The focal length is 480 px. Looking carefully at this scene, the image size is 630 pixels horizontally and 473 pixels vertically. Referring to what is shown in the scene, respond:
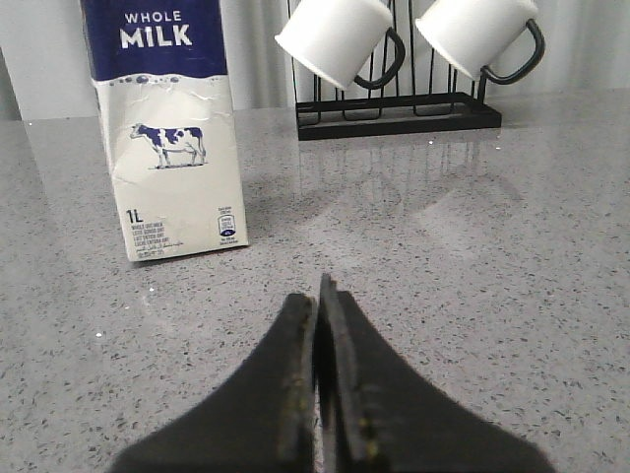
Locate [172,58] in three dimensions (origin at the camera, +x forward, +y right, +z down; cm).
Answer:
(26.1, -7.6, -8.5)

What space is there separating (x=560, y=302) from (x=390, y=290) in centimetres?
8.7

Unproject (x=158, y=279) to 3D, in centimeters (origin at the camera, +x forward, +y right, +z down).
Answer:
(29.2, -9.4, 3.7)

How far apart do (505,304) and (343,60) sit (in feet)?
0.998

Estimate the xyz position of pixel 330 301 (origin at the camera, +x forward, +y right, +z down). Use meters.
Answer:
(0.100, 0.003, 0.017)

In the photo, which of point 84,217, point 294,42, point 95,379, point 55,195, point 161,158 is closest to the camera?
point 95,379

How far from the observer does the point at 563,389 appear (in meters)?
0.200

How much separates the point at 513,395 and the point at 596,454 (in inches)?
1.34

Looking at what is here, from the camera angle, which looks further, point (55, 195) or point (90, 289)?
point (55, 195)

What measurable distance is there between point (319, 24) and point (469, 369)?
354 millimetres

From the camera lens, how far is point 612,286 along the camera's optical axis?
0.262 metres

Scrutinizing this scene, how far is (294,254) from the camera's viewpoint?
0.310 m

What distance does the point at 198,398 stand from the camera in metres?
0.206

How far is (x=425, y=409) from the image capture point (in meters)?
0.063

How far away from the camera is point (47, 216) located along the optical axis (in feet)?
1.272

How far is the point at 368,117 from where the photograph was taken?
1.883 ft

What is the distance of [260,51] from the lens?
671 millimetres

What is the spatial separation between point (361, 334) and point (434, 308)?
0.578 feet

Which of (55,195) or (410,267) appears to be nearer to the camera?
(410,267)

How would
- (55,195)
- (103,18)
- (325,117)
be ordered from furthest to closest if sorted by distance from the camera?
(325,117) → (55,195) → (103,18)

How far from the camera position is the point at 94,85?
26.2 centimetres

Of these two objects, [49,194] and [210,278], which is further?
[49,194]

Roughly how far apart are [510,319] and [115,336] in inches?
7.75
